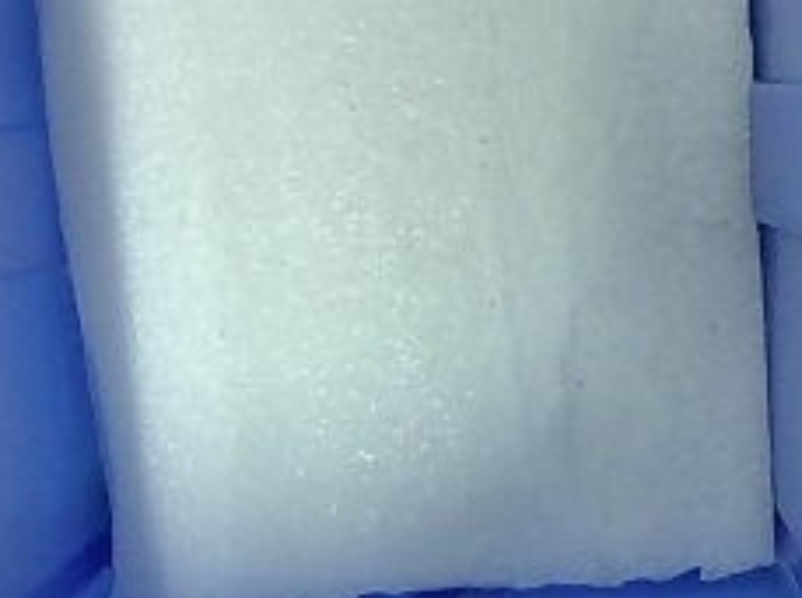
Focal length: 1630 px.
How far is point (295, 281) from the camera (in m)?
0.399
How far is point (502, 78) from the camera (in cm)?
39.1
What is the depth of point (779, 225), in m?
0.364
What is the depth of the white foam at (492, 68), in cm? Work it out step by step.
Actual span ≈ 16.7 cm
Endpoints: (47, 85), (747, 59)
Span in pixels = sqrt((747 - 47)^2 + (85 - 59)^2) = 700 px
Distance = focal length * actual span / span in pixels = 1630 * 16.7 / 700 = 38.9 cm
